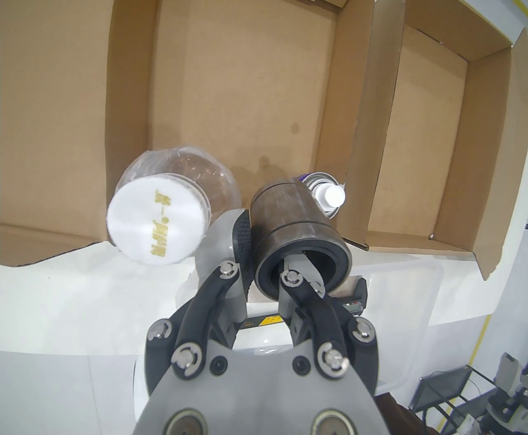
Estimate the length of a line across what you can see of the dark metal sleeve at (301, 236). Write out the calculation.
Actual size ≈ 5.1 cm
Edge pixels: (251, 244), (337, 231)
Size in the image = √((337 − 251)² + (244 − 231)²) = 87 px
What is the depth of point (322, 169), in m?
0.241
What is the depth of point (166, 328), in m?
0.074
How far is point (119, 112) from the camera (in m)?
0.156
